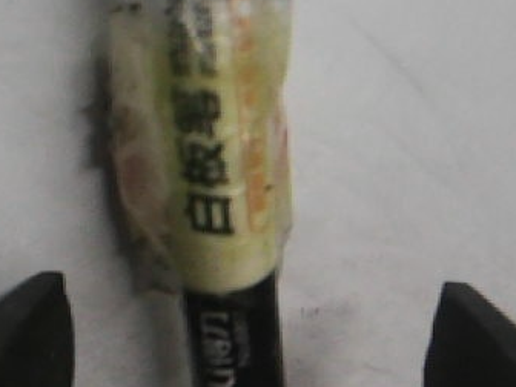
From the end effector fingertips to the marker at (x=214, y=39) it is 5.1 centimetres.
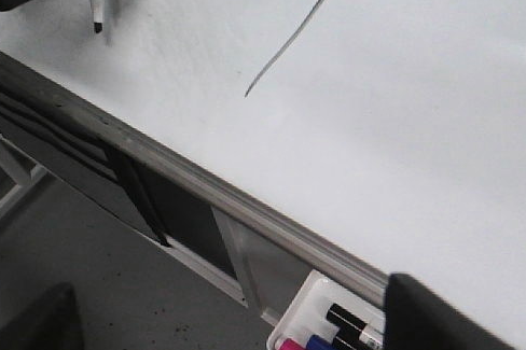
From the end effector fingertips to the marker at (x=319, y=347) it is 33.5 centimetres.
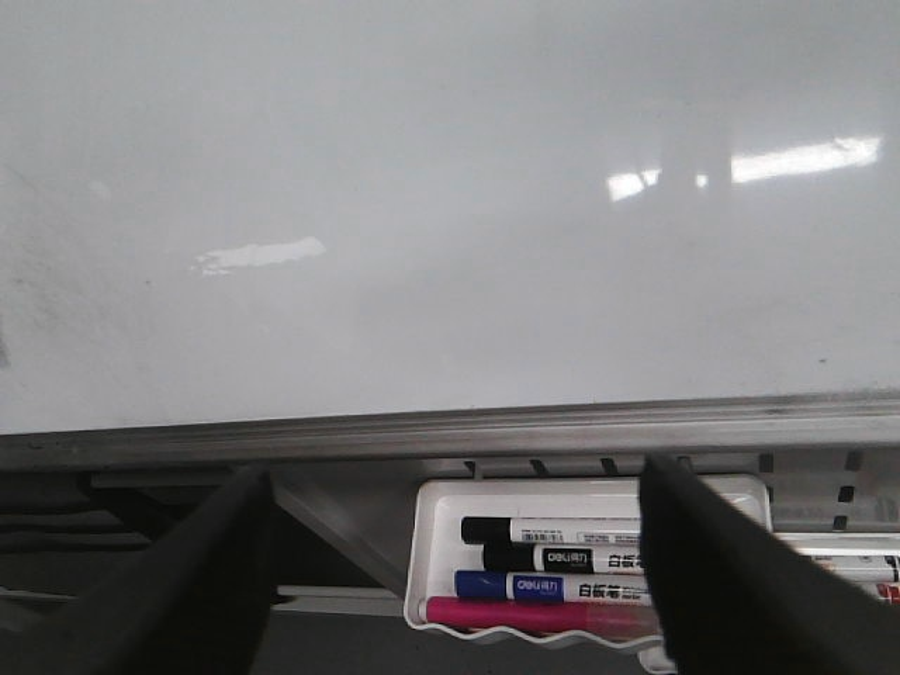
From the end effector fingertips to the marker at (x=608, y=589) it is 28.9 centimetres.
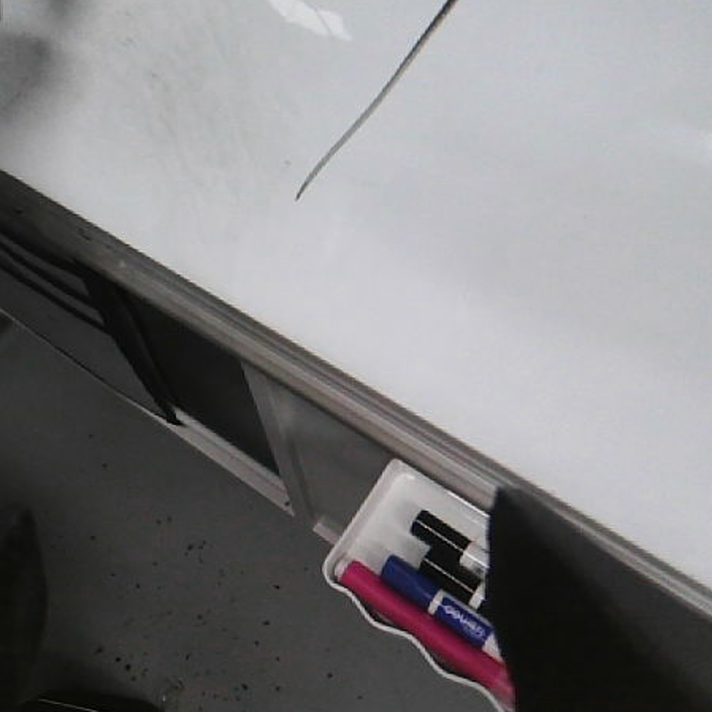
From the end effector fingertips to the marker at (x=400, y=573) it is 33.1 centimetres.
